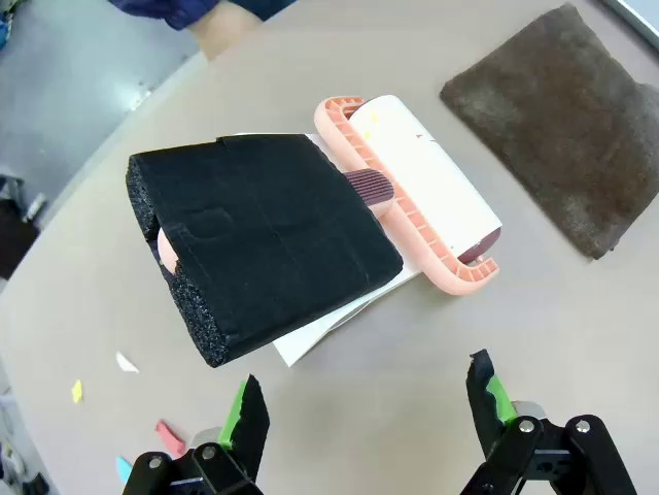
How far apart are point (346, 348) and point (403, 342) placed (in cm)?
3.6

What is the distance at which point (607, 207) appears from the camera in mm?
206

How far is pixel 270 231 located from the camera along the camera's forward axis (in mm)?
122

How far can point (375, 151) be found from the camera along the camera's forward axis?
19.1cm

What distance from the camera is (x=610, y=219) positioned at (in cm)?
20.5

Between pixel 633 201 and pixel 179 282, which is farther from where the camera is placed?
pixel 633 201

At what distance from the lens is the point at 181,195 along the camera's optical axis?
11.2cm

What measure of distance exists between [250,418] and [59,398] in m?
0.297

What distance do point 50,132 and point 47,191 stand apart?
26.4cm

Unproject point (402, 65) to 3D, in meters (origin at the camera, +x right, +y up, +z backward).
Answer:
(0.049, 0.154, -0.253)

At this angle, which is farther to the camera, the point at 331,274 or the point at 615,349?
the point at 615,349

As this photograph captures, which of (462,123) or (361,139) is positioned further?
(462,123)

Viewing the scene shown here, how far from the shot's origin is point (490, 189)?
23.2 centimetres

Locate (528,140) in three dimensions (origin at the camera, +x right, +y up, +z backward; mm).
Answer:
(132, 87, -223)

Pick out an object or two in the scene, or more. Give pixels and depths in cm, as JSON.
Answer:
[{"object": "black foam handle", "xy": [257, 236], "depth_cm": 11.8}, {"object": "white roll", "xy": [422, 176], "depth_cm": 18.3}]

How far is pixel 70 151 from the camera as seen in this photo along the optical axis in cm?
107.3

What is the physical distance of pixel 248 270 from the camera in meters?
0.111

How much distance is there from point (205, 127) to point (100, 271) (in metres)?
0.152
